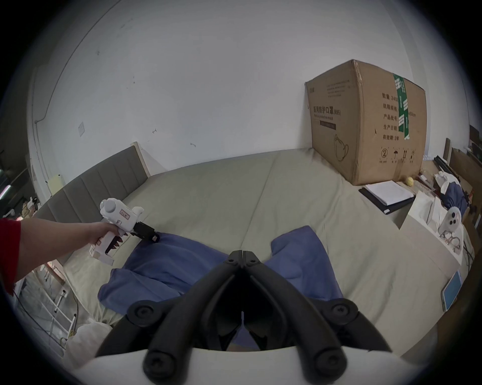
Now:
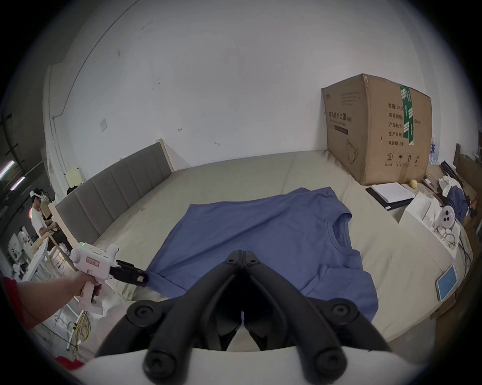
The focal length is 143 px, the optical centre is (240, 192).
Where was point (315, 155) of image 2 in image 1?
[299, 153]
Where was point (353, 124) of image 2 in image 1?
[342, 117]
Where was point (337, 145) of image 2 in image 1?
[323, 142]
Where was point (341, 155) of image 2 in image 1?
[328, 152]
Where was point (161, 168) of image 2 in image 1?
[135, 173]
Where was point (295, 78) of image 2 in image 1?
[277, 72]
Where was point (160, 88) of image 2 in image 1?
[135, 88]
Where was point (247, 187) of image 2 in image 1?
[222, 192]
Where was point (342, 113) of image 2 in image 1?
[328, 106]
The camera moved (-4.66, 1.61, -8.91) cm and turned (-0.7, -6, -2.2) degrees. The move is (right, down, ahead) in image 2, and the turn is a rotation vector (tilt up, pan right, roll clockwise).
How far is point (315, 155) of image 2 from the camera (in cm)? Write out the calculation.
In image 1: (299, 153)
Lens distortion: too large to triangulate
Depth by eye ≈ 92.0 cm
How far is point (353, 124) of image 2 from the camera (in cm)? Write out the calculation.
In image 1: (342, 117)
Lens distortion: too large to triangulate
Depth by eye ≈ 49.0 cm
